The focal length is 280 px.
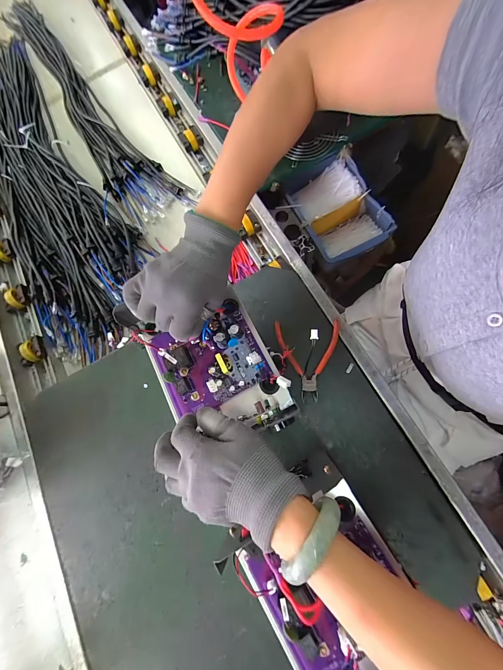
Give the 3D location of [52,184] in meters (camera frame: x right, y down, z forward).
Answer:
(-0.545, -0.411, 0.756)

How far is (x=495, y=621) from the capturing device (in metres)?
0.411

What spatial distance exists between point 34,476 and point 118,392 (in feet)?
0.702

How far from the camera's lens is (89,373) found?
1.753 feet

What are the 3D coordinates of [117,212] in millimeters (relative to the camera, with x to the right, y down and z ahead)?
(-347, -317, 715)

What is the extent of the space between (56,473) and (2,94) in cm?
114.6

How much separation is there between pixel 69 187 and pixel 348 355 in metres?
0.822

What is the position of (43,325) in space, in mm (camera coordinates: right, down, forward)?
(-475, -21, 631)

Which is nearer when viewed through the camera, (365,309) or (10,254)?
(365,309)

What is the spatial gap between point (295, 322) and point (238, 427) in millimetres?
287

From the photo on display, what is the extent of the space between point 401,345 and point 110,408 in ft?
1.843

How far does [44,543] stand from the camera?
0.476 m

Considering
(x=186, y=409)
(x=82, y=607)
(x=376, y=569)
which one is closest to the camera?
(x=376, y=569)

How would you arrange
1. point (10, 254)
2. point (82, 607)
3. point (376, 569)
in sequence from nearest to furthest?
1. point (376, 569)
2. point (82, 607)
3. point (10, 254)

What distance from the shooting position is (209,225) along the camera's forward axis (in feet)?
0.949

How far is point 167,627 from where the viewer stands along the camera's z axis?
16.65 inches

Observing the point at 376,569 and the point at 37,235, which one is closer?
the point at 376,569

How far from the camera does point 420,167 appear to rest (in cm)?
89.7

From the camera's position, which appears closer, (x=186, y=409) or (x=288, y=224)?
(x=186, y=409)

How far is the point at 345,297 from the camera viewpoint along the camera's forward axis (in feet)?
3.637

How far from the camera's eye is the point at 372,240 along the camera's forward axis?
57.1 cm

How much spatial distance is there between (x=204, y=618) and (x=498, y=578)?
0.437m

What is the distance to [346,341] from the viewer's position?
0.486m
